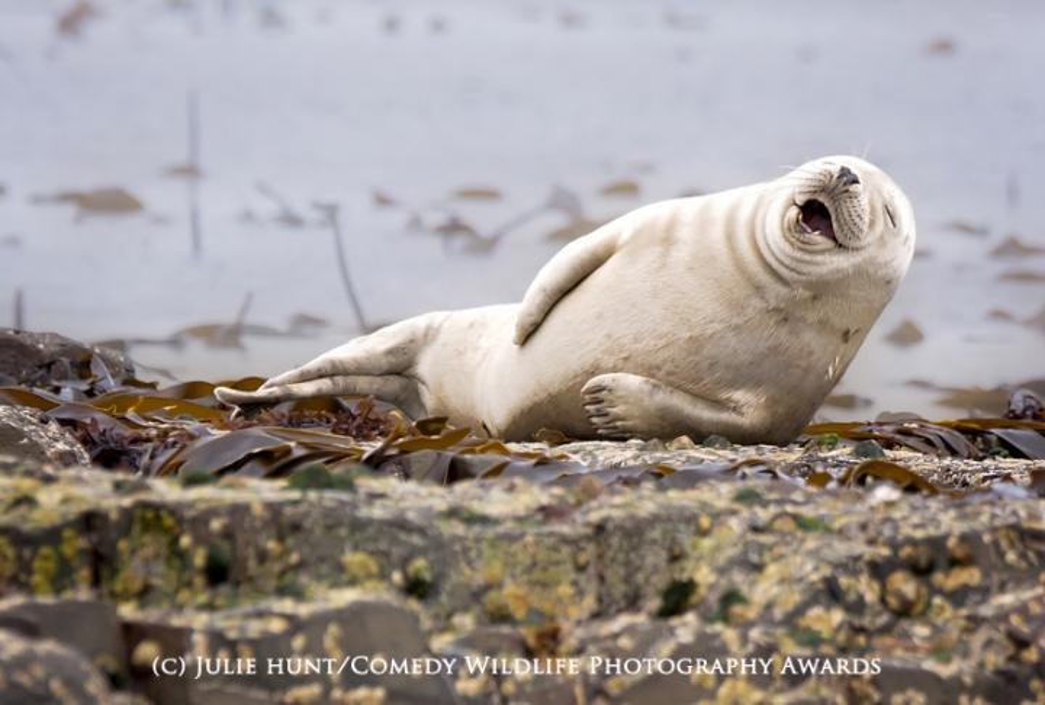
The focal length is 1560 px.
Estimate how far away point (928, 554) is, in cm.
147.0
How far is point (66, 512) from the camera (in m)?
1.431
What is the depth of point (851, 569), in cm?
146.0
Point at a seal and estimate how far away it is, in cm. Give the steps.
Position in the image: (656, 319)
Endpoints: (227, 401), (912, 250)
Size in the image = sqrt((912 - 227)^2 + (401 - 250)^2) = 701 px
True size: about 108.0 cm
Distance = focal length * true size / size in the image = 1560 * 108.0 / 701 = 240.3 cm
